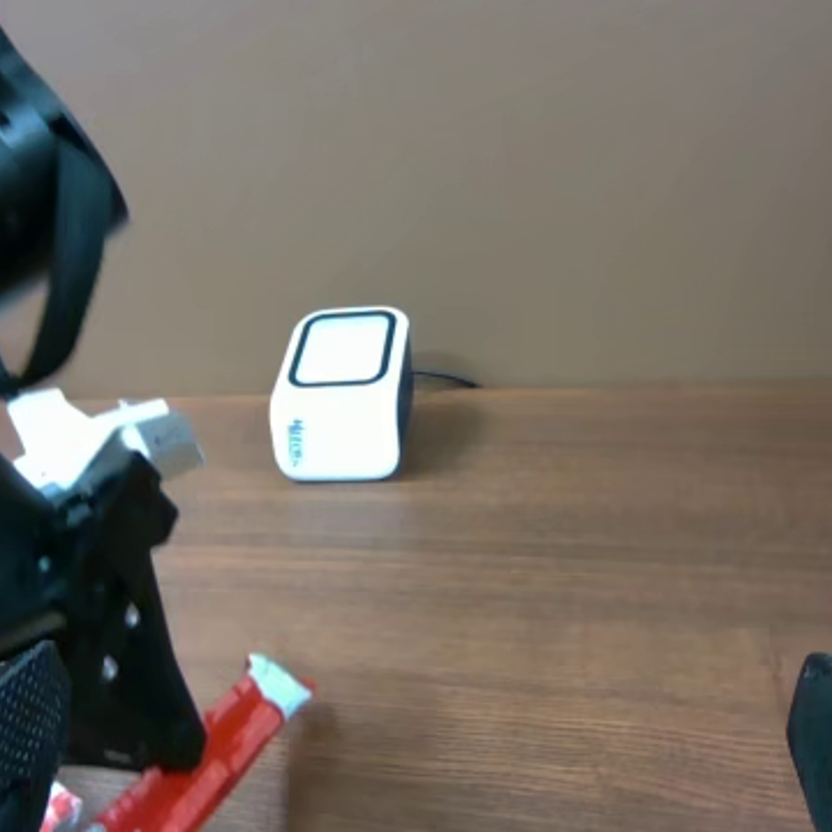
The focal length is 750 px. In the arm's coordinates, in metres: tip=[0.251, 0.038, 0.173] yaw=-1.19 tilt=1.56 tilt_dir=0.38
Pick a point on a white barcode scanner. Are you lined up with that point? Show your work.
White barcode scanner: pixel (340, 394)
Where the gripper would land, going straight down: below the image
Offset right in the image ≈ -0.075 m
Offset up in the image ≈ 0.395 m
Image right, in the arm's axes = (cos(yaw), sin(yaw)) = (cos(-1.19), sin(-1.19)) = (0.372, -0.928)
Image up, in the arm's axes = (-sin(yaw), cos(yaw)) = (0.928, 0.372)
Move = offset right × image right + offset up × image up = -0.075 × (0.372, -0.928) + 0.395 × (0.928, 0.372) = (0.339, 0.217) m
Target = tip + move = (0.251, 0.038) + (0.339, 0.217) = (0.590, 0.255) m
Length of the move = √(0.339² + 0.217²) = 0.403 m
Lined up (within 0.02 m)? 0.403 ≥ 0.02, so no
